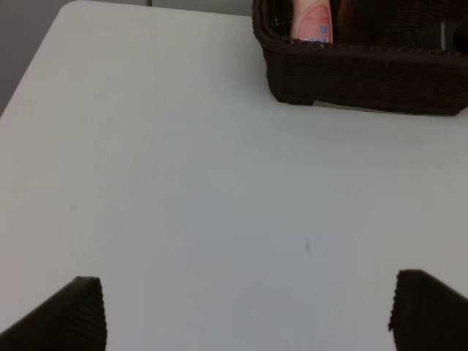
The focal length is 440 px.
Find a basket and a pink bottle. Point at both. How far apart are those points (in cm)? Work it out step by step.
Basket: at (392, 80), depth: about 49.6 cm
Pink bottle: at (311, 25), depth: about 55.3 cm
Difference across the image: about 11.3 cm
Depth difference = 55.3 - 49.6 = 5.7 cm
Distance = sqrt(difference across the image^2 + depth difference^2) = sqrt(11.3^2 + 5.7^2) = 12.7 cm
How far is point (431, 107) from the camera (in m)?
0.532
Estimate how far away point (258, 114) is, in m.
0.532
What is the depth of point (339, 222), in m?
0.442
